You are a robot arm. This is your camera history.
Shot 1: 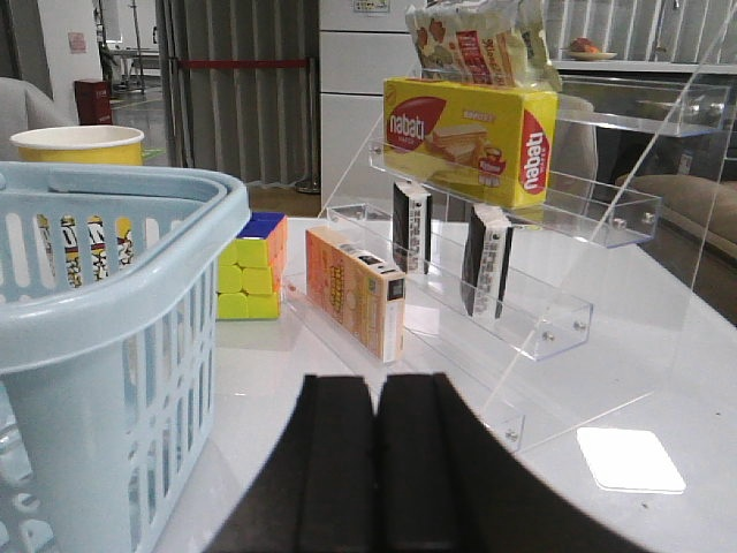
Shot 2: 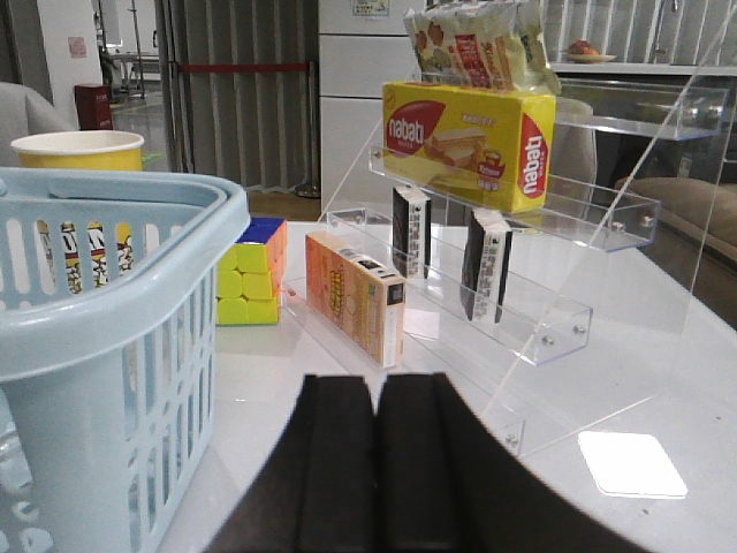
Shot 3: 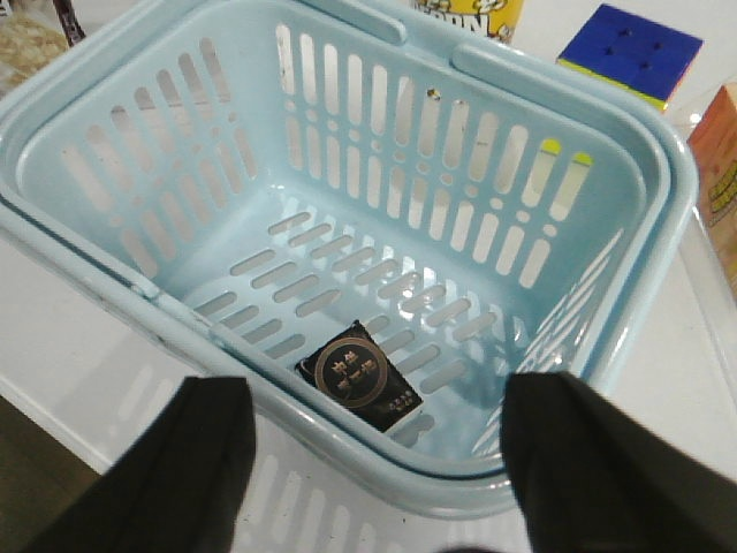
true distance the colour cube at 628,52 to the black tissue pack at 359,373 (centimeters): 33
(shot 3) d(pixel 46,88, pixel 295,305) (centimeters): 21
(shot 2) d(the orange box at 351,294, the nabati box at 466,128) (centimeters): 18
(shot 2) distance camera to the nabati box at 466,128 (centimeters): 48
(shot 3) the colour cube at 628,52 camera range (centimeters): 46
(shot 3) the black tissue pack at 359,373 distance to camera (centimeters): 37
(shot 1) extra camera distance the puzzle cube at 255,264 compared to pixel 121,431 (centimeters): 31
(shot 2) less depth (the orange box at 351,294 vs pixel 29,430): pixel 29,430
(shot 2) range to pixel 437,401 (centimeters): 10
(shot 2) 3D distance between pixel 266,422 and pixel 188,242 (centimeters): 22
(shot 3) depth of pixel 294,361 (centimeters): 41
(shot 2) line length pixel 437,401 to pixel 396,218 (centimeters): 42
